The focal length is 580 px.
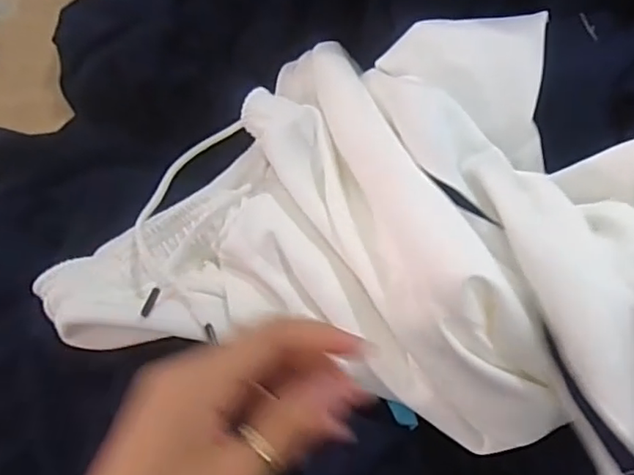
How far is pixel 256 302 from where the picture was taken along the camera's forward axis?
0.362 meters

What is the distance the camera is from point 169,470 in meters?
0.231

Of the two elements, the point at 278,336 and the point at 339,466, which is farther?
the point at 339,466

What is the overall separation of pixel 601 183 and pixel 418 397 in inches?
5.97

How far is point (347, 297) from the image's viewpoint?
34.2 centimetres

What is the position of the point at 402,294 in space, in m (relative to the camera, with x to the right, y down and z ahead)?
(0.047, 0.031, 0.313)

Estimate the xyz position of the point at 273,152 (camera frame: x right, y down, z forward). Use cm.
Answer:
(-2.8, -5.6, 38.3)

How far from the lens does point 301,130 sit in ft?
1.265

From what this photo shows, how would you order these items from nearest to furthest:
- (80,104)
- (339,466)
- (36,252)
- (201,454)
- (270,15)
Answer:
1. (201,454)
2. (339,466)
3. (36,252)
4. (270,15)
5. (80,104)

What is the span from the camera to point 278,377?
261 mm

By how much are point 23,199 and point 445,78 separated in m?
0.370

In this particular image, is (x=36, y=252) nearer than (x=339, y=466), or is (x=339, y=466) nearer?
(x=339, y=466)

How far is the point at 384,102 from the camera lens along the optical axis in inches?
13.65

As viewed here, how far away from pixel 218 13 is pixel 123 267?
0.258m

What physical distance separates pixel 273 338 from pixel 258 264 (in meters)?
0.117

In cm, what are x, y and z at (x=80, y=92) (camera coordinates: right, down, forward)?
(-23.8, -14.8, 62.2)

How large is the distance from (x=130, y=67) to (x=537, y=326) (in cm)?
47.9

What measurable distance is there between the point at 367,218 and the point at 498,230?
0.081m

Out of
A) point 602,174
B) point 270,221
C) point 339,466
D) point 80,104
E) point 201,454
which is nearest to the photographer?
point 201,454

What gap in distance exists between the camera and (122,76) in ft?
1.953

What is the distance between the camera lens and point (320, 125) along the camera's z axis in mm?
383

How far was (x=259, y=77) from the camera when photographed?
1.722 ft

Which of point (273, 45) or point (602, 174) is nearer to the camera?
point (602, 174)
